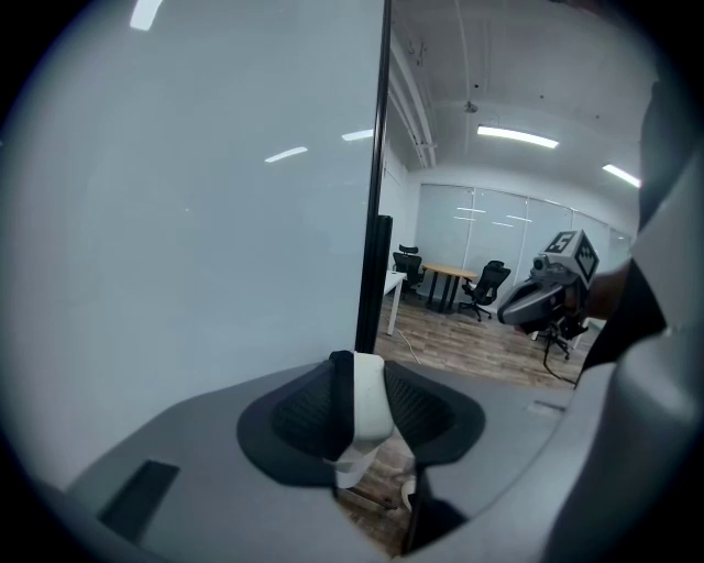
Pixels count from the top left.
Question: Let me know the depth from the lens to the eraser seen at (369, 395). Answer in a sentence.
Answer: Looking through the camera, the eraser seen at (369, 395) is about 9.3 cm away.

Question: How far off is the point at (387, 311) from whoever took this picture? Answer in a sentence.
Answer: The picture puts the point at (387, 311) at a depth of 255.2 cm.

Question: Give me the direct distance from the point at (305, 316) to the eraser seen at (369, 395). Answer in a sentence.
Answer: The vector from the point at (305, 316) to the eraser seen at (369, 395) has a length of 6.6 cm.

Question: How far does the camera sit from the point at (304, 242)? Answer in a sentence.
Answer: The range from the camera to the point at (304, 242) is 9.2 cm.

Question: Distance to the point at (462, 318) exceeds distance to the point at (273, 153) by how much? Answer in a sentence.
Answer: The distance from the camera to the point at (462, 318) exceeds that to the point at (273, 153) by 247.1 cm.

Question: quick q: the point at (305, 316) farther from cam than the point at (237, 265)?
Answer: yes

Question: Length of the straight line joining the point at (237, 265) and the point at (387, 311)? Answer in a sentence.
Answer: The 3D distance between the point at (237, 265) and the point at (387, 311) comes to 260.4 cm.

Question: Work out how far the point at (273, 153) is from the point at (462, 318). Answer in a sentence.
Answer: Going straight from the point at (273, 153) to the point at (462, 318) covers 319.4 cm.

